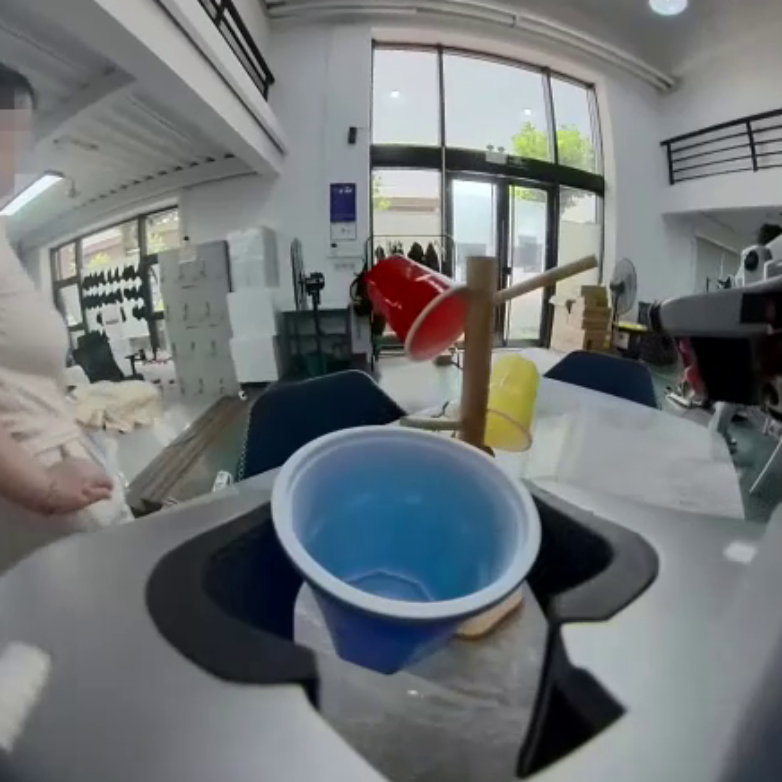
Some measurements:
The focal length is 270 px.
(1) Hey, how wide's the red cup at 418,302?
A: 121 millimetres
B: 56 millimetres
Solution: B: 56 millimetres
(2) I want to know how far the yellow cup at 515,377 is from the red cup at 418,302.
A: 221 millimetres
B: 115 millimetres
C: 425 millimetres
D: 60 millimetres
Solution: B: 115 millimetres
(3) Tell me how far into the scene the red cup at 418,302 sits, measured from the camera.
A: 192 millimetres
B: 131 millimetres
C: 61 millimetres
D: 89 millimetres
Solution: A: 192 millimetres
